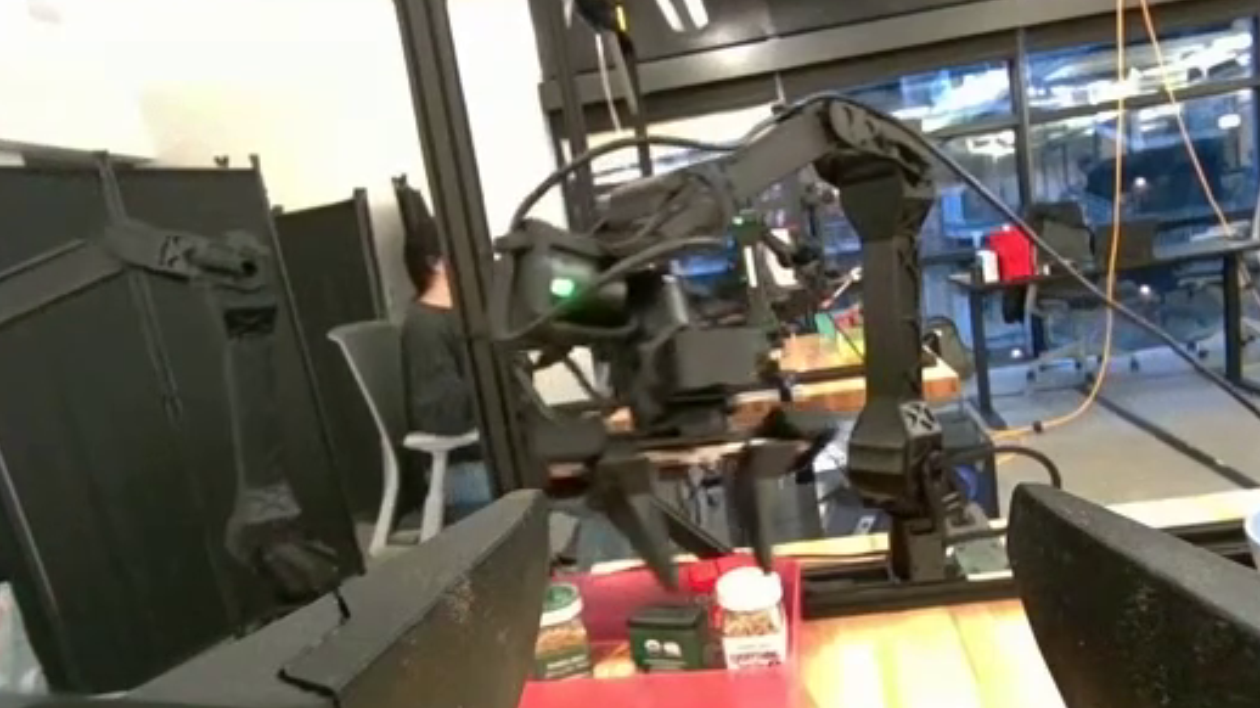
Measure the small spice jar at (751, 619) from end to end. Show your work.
Physical span ≈ 6.8 cm
Edges: (746, 567), (757, 666)
Span in the image = √((757 - 746)² + (666 - 567)²) = 100 px
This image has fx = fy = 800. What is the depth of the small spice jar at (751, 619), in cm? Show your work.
Distance from the camera = focal length · physical span / span in the image = 800 · 6.8 / 100 = 54.4 cm
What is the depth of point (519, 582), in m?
0.091
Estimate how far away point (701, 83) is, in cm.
427.4
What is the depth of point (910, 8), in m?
4.208
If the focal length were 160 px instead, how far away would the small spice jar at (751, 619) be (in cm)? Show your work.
Distance from the camera = focal length · physical span / span in the image = 160 · 6.8 / 100 = 10.9 cm
